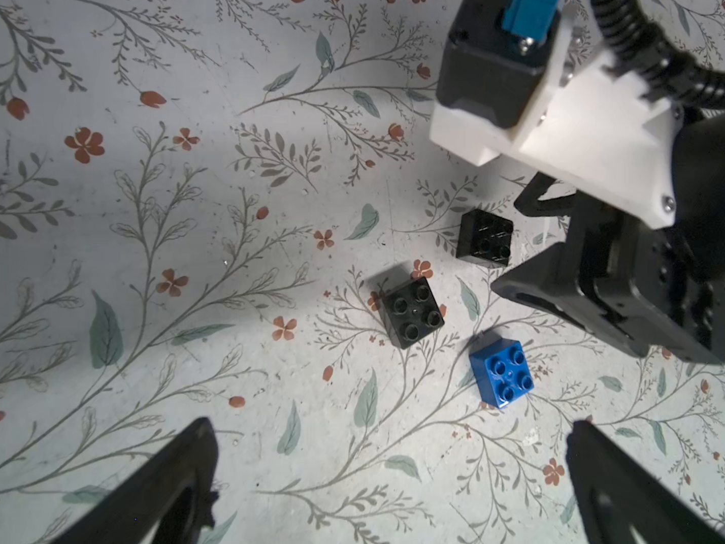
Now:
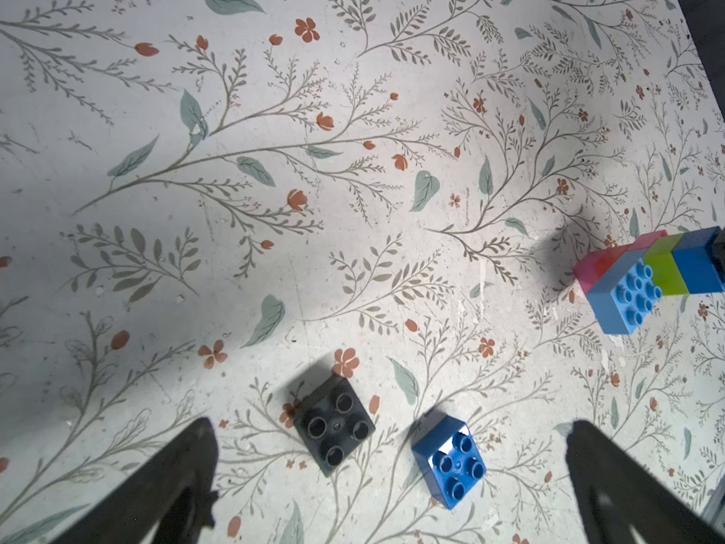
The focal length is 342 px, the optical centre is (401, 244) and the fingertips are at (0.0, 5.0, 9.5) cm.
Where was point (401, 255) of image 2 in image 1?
[476, 194]
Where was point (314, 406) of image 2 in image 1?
[397, 292]
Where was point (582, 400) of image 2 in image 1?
[630, 361]
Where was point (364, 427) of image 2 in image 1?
[436, 318]
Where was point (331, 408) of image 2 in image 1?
[412, 296]
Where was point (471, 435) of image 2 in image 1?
[523, 355]
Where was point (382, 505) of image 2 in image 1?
[440, 395]
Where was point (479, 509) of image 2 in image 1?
[522, 425]
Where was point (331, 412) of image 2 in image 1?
[411, 299]
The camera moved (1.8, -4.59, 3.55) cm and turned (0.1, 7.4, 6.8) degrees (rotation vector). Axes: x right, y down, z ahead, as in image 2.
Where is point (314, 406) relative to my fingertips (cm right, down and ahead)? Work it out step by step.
Same point in image 1: (397, 292)
Lens distortion: small
Corrected for the turn = (397, 292) rotated by (-0.1, -7.4, -6.8) degrees = (358, 296)
Disparity in y = 296 - 406 = -110 px
Pixels from centre = 296 - 244 = 52 px
Depth = (focal length × move down - pixels from centre × move ahead) / disparity = (342 × (-4.59) - 52 × 3.55) / (-110) = (-1569.78 - 184.6) / (-110) = -1754.38 / (-110) = 15.9 cm
Right of the camera ≈ -4.1 cm
Down from the camera ≈ 7.1 cm
Offset = (right, down, depth) - fingertips = (-4.1, 7.1, 15.9) - (0.0, 5.0, 9.5) = (-4.1, 2.1, 6.4) cm
Would the fingertips close on that exact spot? no
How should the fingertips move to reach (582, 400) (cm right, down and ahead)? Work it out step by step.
Same point in image 1: (630, 361)
Lens distortion: small
Corrected for the turn = (630, 361) rotated by (-0.1, -7.4, -6.8) degrees = (582, 330)
Disparity in y = 330 - 400 = -70 px
Pixels from centre = 330 - 244 = 86 px
Depth = (focal length × move down - pixels from centre × move ahead) / disparity = (342 × (-4.59) - 86 × 3.55) / (-70) = (-1569.78 - 305.3) / (-70) = -1875.08 / (-70) = 26.8 cm
Right of the camera ≈ 14.1 cm
Down from the camera ≈ 11.5 cm
Offset = (right, down, depth) - fingertips = (14.1, 11.5, 26.8) - (0.0, 5.0, 9.5) = (14.1, 6.5, 17.3) cm
Would the fingertips close on that exact spot? no
